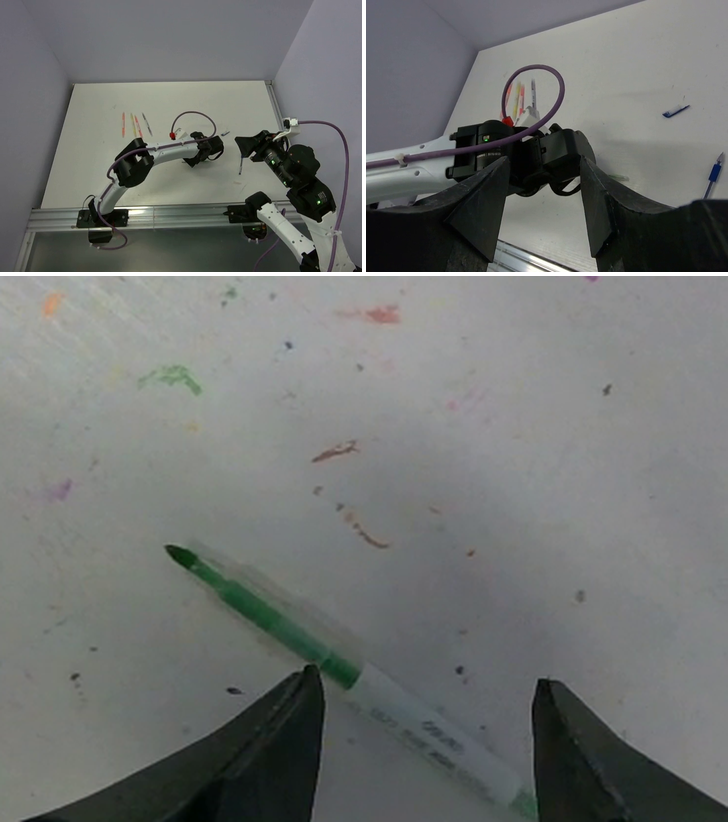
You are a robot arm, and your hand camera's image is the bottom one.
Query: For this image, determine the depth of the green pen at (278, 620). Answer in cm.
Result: Around 16.2 centimetres
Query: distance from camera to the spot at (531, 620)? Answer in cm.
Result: Around 16.8 centimetres
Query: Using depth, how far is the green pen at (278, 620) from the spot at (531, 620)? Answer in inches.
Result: Around 2.2 inches
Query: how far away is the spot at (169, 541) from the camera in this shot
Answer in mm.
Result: Around 156 millimetres
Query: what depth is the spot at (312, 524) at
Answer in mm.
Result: Around 158 millimetres
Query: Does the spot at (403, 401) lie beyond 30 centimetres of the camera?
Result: No
